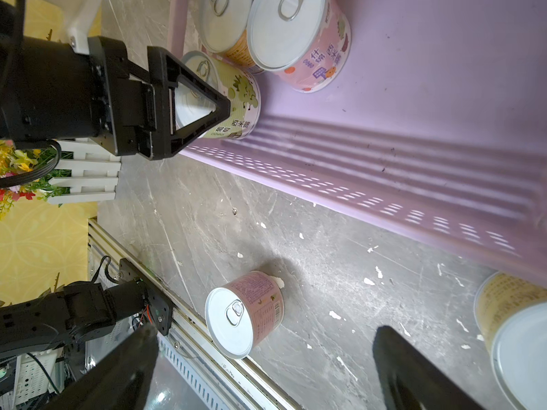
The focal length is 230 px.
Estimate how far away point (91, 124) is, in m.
0.161
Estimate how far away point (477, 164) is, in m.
0.174
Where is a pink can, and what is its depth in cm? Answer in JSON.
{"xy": [298, 31], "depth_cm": 18.7}
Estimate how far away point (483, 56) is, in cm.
16.8
